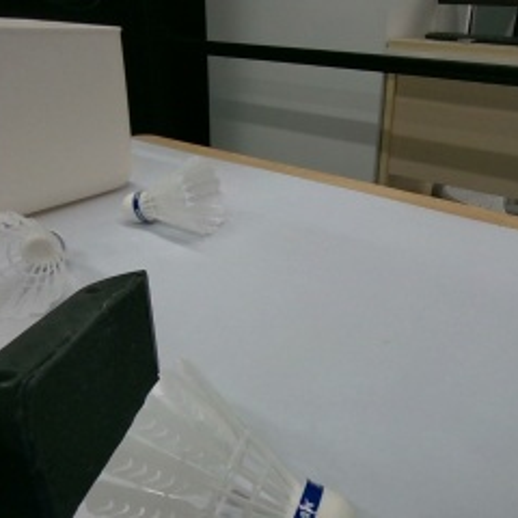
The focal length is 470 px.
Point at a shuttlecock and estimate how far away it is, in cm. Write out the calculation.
Position in the image: (5, 273)
Endpoints: (5, 212), (5, 316)
Span in pixels = 316 - 212 = 104 px
Physical span ≈ 6.1 cm
Depth = focal length * physical span / span in pixels = 470 * 6.1 / 104 = 27.6 cm
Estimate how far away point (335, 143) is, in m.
1.641
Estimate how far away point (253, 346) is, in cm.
25.8
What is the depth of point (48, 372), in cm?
6.2
